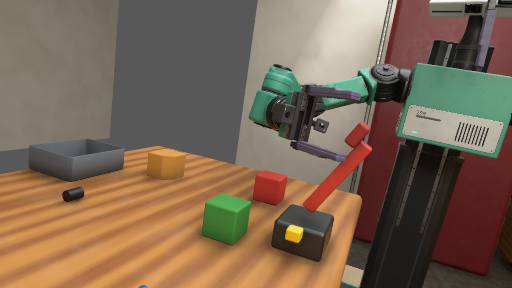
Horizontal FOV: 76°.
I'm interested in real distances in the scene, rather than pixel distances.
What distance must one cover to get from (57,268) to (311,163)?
307.1 cm

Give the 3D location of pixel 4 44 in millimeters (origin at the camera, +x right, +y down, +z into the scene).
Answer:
(-2373, -939, 3092)

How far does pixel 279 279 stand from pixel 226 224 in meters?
0.11

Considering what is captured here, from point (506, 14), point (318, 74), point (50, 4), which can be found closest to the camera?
point (506, 14)

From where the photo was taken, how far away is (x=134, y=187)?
25.43 inches

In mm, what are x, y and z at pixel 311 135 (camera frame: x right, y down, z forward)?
(559, -86, 3302)

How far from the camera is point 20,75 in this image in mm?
3280

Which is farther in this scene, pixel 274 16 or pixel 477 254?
pixel 274 16

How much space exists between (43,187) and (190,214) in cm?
26.9

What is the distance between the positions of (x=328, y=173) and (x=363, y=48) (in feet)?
4.05

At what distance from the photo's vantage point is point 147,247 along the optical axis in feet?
1.43

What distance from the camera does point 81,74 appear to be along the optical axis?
3918 mm

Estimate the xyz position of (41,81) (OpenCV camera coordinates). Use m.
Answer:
(-2.284, -0.665, 3.489)

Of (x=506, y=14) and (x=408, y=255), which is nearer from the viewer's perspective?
(x=506, y=14)

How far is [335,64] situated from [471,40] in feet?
7.61

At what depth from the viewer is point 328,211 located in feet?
2.21

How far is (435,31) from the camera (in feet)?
6.77

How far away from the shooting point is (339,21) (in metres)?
3.08

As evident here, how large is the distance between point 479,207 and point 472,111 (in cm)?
157.1

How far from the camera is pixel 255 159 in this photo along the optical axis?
11.682 ft

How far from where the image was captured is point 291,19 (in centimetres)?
324.6

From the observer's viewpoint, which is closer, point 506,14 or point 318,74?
point 506,14

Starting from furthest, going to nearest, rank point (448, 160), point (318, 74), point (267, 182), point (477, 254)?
1. point (318, 74)
2. point (477, 254)
3. point (448, 160)
4. point (267, 182)
